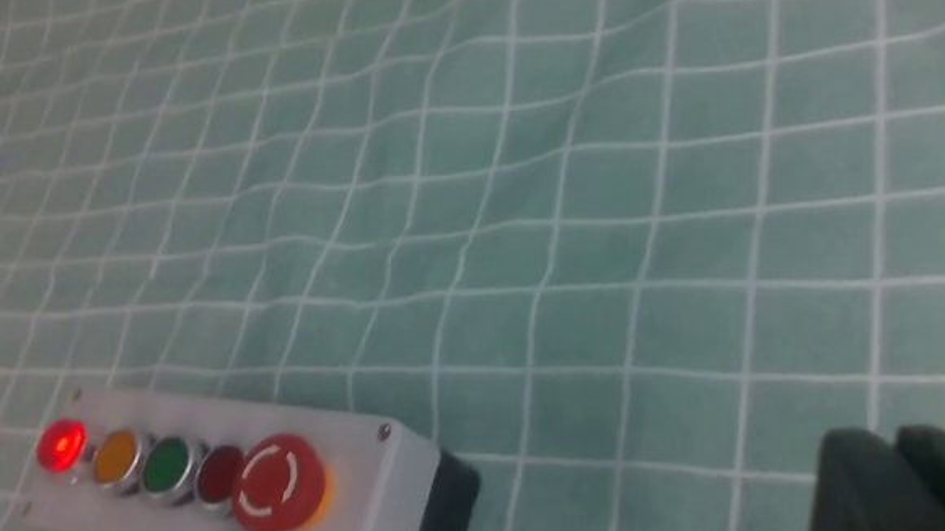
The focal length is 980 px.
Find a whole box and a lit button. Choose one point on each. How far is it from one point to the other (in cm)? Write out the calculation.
Whole box: pixel (351, 518), depth ≈ 37.2 cm
Lit button: pixel (65, 445), depth ≈ 44.3 cm
Gap in the image plane ≈ 13.9 cm
Depth gap = 44.3 − 37.2 = 7.1 cm
Distance = √(gap in the image plane² + depth gap²) = √(13.9² + 7.1²) = 15.6 cm
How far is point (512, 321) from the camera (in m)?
0.454
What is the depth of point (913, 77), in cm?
41.7
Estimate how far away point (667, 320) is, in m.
0.418
